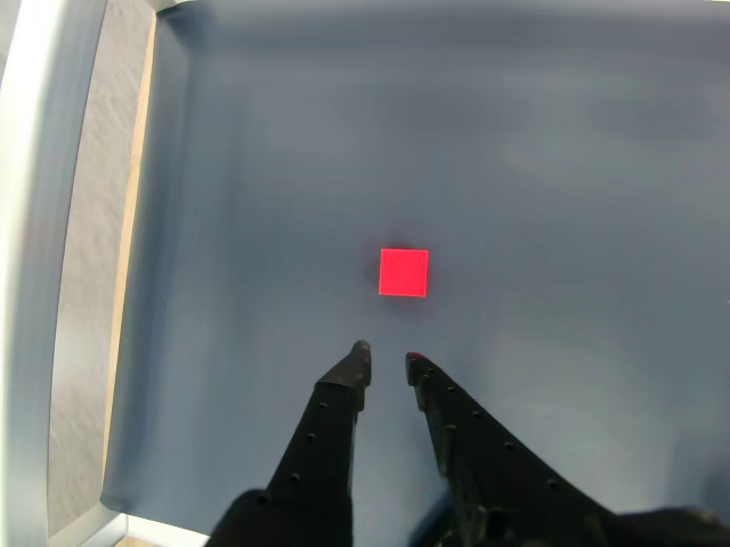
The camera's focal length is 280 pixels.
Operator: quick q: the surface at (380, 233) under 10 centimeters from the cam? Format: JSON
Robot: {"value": false}
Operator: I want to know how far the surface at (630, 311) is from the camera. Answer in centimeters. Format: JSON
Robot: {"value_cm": 19.9}
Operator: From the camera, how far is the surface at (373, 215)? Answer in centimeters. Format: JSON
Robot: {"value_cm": 22.0}
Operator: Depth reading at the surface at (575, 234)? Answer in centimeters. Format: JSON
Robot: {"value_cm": 20.4}
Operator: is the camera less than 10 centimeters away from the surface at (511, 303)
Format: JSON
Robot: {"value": false}
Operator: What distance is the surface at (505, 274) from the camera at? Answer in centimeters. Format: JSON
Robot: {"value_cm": 20.8}
